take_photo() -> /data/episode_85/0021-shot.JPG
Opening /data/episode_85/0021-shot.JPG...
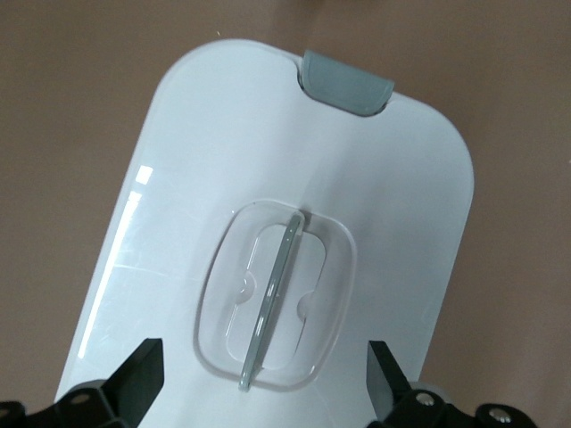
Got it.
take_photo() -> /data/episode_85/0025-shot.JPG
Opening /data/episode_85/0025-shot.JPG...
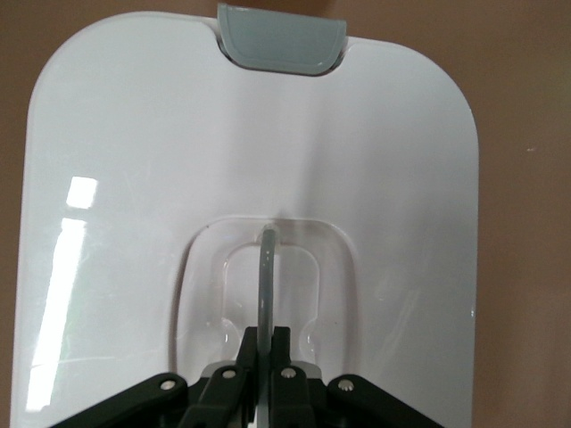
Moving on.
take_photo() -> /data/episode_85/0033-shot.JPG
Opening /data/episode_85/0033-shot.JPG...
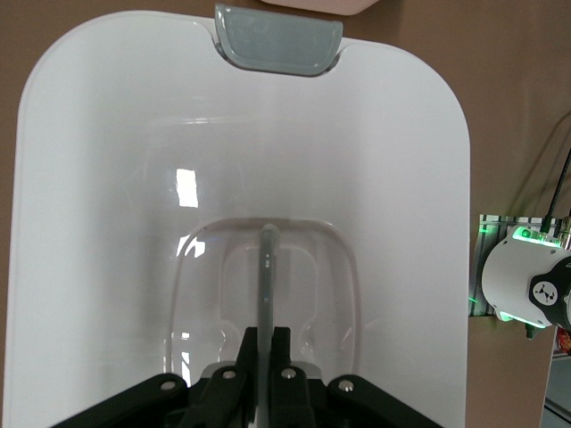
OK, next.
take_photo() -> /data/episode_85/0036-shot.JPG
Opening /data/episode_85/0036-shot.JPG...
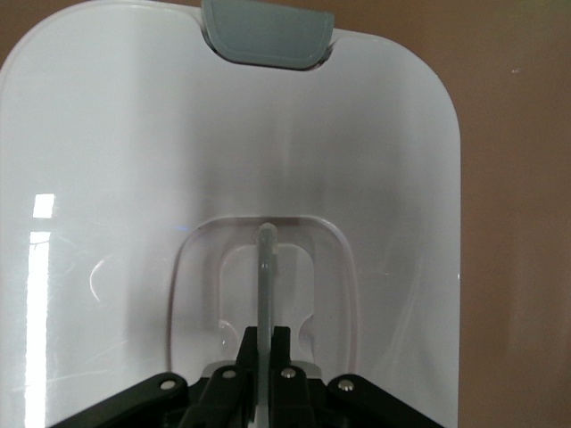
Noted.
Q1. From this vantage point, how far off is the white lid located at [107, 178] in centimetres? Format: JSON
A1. {"result_cm": 17.3}

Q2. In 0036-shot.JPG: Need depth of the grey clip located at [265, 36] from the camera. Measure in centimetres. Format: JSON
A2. {"result_cm": 17.6}

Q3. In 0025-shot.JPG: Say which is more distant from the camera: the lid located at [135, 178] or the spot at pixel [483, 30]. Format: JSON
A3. {"result": "spot at pixel [483, 30]"}

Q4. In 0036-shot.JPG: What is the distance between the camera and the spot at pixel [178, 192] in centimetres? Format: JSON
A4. {"result_cm": 18.4}

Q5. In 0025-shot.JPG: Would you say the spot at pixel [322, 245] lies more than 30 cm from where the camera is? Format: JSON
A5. {"result": false}

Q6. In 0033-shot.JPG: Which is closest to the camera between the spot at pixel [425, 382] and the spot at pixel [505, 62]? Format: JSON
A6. {"result": "spot at pixel [425, 382]"}

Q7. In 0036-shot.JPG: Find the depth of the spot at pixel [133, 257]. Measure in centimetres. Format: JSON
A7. {"result_cm": 17.9}

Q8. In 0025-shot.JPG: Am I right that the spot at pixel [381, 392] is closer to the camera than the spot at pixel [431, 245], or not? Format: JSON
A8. {"result": true}

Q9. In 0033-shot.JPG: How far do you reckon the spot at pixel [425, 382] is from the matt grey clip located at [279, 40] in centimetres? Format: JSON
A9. {"result_cm": 19.8}

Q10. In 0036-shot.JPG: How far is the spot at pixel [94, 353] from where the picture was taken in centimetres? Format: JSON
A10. {"result_cm": 17.1}

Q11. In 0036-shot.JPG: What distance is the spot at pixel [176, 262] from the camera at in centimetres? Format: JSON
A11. {"result_cm": 18.5}

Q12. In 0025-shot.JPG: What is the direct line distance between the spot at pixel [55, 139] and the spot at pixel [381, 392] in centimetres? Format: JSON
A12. {"result_cm": 17.7}

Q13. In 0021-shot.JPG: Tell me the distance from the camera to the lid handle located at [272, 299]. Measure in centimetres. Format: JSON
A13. {"result_cm": 24.2}

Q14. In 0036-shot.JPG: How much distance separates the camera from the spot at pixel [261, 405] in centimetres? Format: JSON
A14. {"result_cm": 12.9}

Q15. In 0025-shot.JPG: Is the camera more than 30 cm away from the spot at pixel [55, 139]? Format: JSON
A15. {"result": false}

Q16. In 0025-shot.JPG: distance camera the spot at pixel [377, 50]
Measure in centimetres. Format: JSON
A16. {"result_cm": 18.4}

